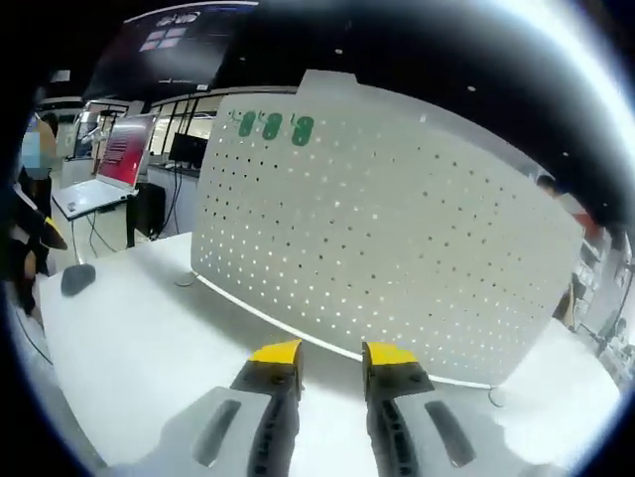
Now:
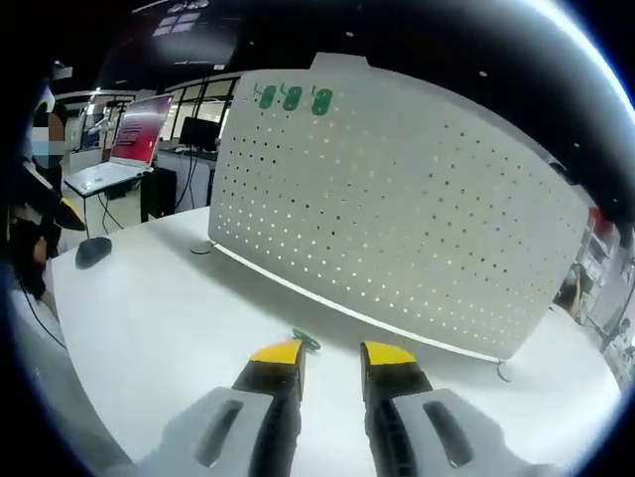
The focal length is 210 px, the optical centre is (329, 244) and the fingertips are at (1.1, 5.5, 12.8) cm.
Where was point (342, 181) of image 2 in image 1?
[324, 218]
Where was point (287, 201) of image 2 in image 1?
[268, 237]
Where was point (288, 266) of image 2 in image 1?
[271, 303]
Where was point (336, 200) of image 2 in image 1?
[319, 237]
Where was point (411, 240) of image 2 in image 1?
[397, 274]
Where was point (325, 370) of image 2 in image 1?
[313, 406]
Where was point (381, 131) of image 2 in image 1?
[365, 164]
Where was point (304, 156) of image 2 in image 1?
[284, 190]
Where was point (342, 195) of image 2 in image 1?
[325, 232]
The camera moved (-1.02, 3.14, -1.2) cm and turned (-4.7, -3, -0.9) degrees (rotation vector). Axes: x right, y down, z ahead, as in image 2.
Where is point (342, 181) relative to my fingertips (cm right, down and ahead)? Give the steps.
Same point in image 1: (324, 218)
Lens distortion: too large to triangulate
Depth ≈ 29.0 cm
Right of the camera ≈ 1.8 cm
Down from the camera ≈ -8.9 cm
Offset = (right, down, depth) - fingertips = (1.8, -8.9, 29.0) - (1.1, 5.5, 12.8) = (0.7, -14.4, 16.2) cm
If I closed now, would that point be between the fingertips? no
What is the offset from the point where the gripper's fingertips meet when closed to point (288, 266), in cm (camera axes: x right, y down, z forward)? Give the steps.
Same point in image 1: (271, 303)
Lens distortion: too large to triangulate
Depth ≈ 36.1 cm
Right of the camera ≈ -7.3 cm
Down from the camera ≈ 4.0 cm
Offset = (right, down, depth) - fingertips = (-7.3, 4.0, 36.1) - (1.1, 5.5, 12.8) = (-8.4, -1.5, 23.3) cm
If I closed now, would that point be between the fingertips? no
